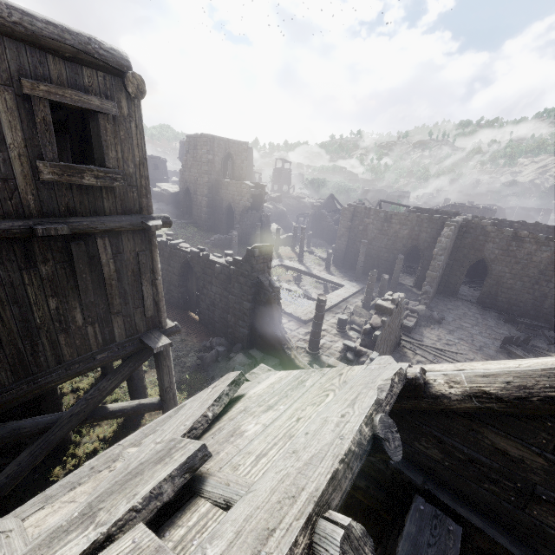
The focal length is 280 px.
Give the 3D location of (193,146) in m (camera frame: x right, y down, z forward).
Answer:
(-9.64, -15.14, 31.97)

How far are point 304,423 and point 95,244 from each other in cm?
521

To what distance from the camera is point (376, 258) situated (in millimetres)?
28688

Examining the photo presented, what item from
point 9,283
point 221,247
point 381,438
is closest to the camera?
point 381,438

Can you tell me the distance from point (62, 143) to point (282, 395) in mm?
9521

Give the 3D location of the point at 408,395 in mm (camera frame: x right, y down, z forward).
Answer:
(1219, 1098, 2574)

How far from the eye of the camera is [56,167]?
14.9 ft

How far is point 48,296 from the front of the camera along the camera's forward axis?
16.3 feet

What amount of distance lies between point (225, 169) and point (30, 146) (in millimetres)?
35576

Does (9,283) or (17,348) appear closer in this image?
(9,283)

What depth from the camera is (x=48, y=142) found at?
4.44 metres

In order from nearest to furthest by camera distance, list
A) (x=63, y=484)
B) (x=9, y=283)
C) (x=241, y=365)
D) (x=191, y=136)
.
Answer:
(x=63, y=484)
(x=9, y=283)
(x=241, y=365)
(x=191, y=136)

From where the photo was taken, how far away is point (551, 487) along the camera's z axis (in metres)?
2.21

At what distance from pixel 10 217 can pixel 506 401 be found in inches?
260

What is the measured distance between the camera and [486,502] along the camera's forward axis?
2.49 m

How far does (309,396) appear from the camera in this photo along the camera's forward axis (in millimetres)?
2668

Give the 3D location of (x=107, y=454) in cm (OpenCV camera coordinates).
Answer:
(-164, 171, 268)

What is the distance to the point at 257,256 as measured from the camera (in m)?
11.9

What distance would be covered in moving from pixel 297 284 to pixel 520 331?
1676cm

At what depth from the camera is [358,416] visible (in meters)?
1.85

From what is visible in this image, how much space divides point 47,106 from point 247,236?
92.1 feet

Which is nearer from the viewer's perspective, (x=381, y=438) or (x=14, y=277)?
(x=381, y=438)
